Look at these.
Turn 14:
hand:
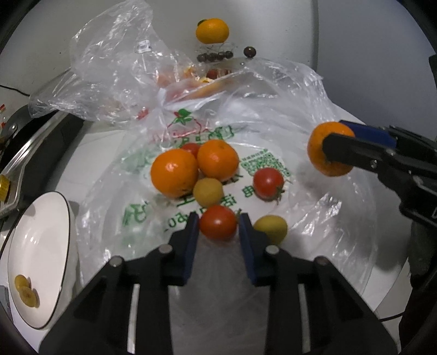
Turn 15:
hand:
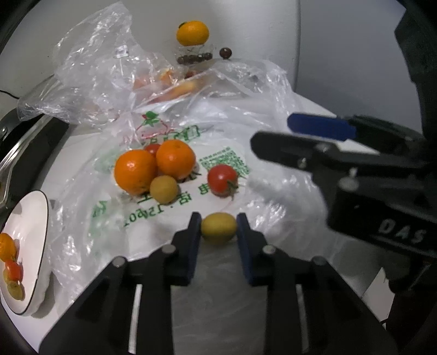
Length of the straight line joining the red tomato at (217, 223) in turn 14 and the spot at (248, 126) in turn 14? 15.7 cm or so.
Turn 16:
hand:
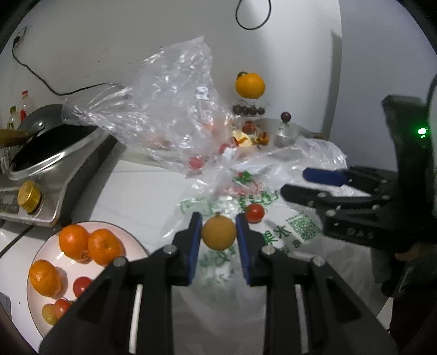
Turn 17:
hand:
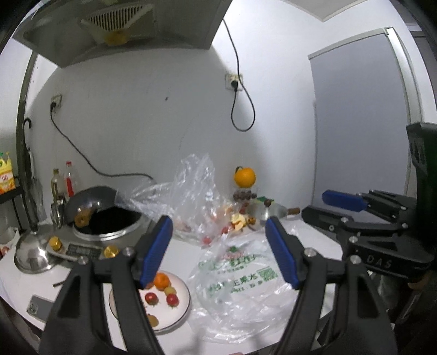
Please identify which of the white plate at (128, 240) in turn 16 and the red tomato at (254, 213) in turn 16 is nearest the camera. That would be the white plate.
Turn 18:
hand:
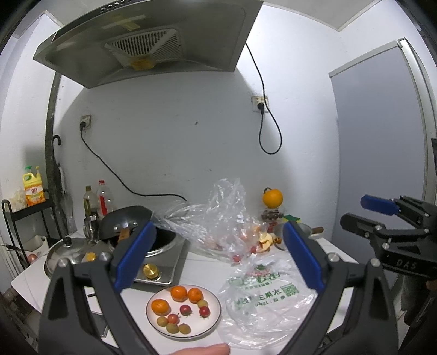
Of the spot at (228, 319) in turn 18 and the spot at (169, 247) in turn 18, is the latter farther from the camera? Yes.
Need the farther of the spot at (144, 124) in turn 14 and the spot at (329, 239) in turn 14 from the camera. The spot at (144, 124) in turn 14, by depth.
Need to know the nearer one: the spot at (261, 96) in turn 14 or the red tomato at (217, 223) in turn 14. The closer one is the red tomato at (217, 223) in turn 14.
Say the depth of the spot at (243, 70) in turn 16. That's 54.0 cm.
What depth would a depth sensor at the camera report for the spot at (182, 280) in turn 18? It's about 43.9 cm away.
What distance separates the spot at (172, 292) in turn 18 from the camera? 33.6 cm from the camera.
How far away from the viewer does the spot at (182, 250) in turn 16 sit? I'd estimate 8.0 cm.
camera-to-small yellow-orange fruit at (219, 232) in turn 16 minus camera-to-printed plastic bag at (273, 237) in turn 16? My estimate is -9.2 cm.
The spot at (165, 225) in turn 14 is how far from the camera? Estimated at 13.5 cm.
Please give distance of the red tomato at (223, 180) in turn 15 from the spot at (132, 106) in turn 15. roughly 16.6 cm
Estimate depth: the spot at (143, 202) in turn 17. It's about 53.6 cm away.
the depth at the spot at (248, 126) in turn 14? The spot at (248, 126) in turn 14 sits about 22.2 cm away.
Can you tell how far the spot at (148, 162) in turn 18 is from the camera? Approximately 79.3 cm.
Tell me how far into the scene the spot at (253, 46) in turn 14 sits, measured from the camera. Roughly 50.2 cm.
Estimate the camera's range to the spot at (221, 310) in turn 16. About 11.9 cm.
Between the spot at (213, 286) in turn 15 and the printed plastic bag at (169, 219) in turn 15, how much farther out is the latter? Around 4.2 cm, I think.
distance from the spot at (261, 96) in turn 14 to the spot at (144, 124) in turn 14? Roughly 15.8 cm.
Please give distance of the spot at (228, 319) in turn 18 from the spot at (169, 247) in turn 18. 29.8 cm
